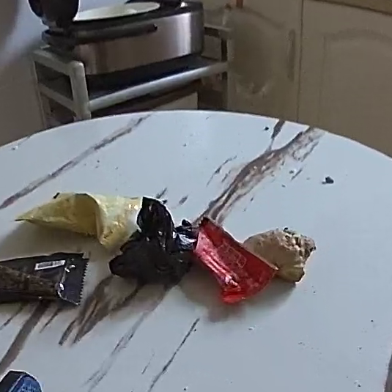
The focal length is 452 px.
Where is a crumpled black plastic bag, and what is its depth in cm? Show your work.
Location: (156, 252)
Endpoints: (140, 283), (172, 219)
Size in pixels = √((172 − 140)² + (283 − 219)²) = 72 px
Actual size ≈ 4.3 cm
Depth = focal length × actual size ÷ size in pixels = 452 × 4.3 ÷ 72 = 27.0 cm
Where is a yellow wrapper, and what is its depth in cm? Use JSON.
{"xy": [83, 215], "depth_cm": 28.8}
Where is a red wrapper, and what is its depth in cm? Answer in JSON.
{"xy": [233, 261], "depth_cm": 26.4}
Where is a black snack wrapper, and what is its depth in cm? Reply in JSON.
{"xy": [24, 280], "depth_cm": 24.9}
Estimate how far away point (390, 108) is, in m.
0.85
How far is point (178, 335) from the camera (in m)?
0.23
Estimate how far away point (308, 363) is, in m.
0.21
